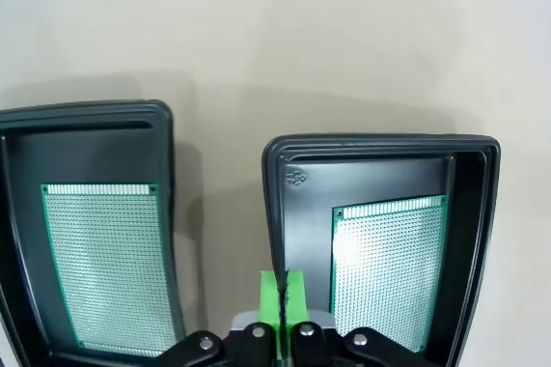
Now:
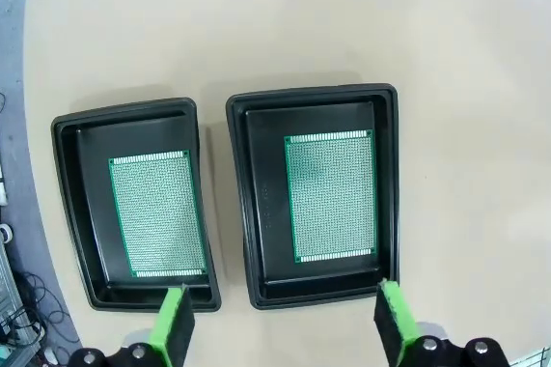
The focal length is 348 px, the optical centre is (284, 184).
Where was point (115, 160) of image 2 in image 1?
[50, 188]
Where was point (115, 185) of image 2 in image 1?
[50, 224]
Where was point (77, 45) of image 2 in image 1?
[17, 12]
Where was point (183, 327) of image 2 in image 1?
on the gripper
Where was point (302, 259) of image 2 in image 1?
hidden
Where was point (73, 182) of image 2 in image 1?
out of view
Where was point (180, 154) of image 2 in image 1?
[145, 189]
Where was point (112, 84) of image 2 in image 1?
[55, 71]
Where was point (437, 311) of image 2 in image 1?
out of view
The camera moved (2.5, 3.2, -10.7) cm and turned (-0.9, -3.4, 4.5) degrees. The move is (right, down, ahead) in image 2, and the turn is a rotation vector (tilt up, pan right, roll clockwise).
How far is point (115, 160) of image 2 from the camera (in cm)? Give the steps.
Same point in image 1: (50, 188)
Lens distortion: too large to triangulate
Depth ~ 29.6 cm
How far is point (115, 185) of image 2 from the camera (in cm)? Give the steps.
Same point in image 1: (50, 224)
Lens distortion: too large to triangulate
Depth ~ 30.1 cm
